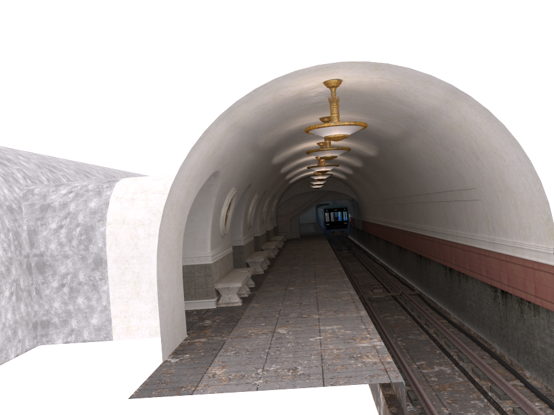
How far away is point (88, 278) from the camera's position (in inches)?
385

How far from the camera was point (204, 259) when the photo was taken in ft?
40.6

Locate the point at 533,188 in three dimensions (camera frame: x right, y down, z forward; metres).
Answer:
(3.69, -0.27, 8.06)

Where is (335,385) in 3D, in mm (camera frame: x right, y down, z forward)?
(664, 2014, 6380)

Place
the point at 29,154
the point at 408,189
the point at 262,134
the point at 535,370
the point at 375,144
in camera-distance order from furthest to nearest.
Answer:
the point at 408,189, the point at 375,144, the point at 29,154, the point at 262,134, the point at 535,370

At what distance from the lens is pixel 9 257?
9193mm

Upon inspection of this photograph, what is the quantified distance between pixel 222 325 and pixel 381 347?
3.50 meters

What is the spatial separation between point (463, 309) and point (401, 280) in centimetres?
772

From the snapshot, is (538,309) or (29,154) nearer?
(538,309)

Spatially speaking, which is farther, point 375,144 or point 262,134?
point 375,144

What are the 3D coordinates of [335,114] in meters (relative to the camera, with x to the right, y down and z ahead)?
(0.92, -1.47, 8.99)

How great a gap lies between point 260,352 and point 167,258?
199cm

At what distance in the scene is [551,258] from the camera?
26.0 ft

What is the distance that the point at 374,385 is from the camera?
8.47m

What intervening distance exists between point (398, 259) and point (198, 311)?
12886 mm

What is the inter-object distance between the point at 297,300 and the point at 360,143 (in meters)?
6.08

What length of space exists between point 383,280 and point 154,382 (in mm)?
15604

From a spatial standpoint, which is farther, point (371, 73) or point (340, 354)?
point (371, 73)

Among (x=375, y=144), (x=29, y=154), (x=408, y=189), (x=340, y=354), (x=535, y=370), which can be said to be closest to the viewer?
(x=340, y=354)

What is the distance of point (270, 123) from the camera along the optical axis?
11.2 m

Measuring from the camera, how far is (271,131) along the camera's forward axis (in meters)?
12.2

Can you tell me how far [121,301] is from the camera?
9738 mm

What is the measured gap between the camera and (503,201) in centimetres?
951
